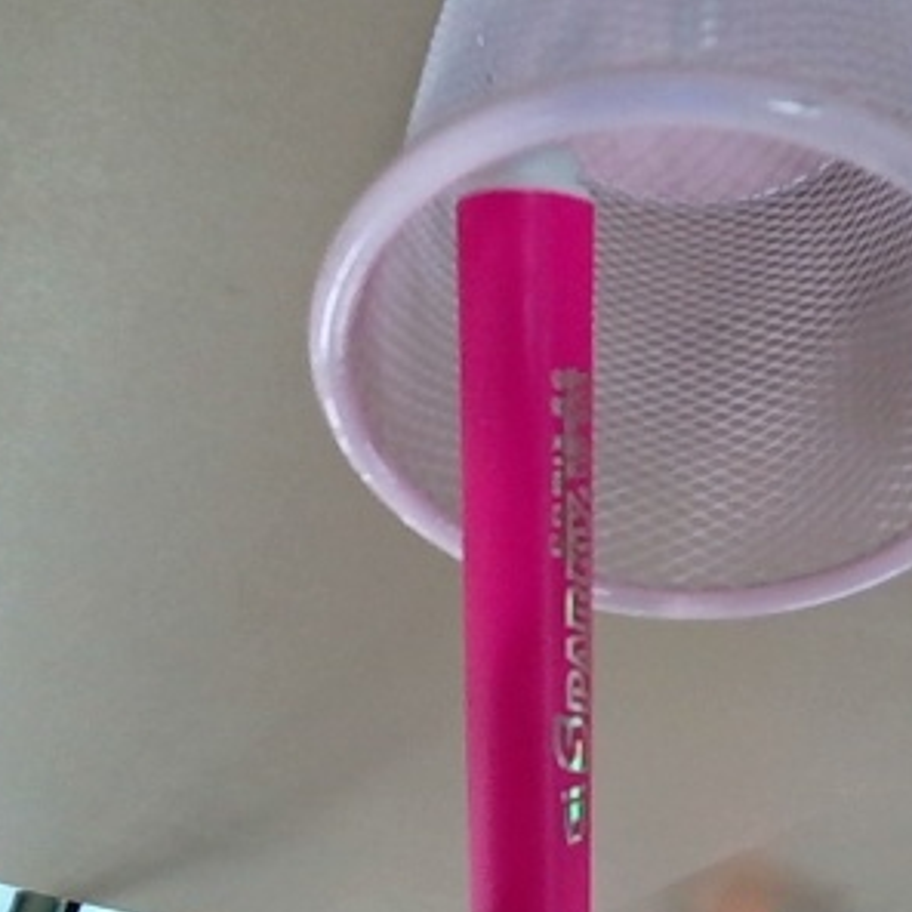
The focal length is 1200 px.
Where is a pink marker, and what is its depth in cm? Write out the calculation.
Location: (522, 232)
Edges: (466, 705), (590, 705)
Size in the image = 590 - 466 = 124 px
Real size ~ 1.3 cm
Depth = focal length * real size / size in the image = 1200 * 1.3 / 124 = 12.6 cm
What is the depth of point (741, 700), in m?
0.396
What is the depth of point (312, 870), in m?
0.559
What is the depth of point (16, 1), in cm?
20.7
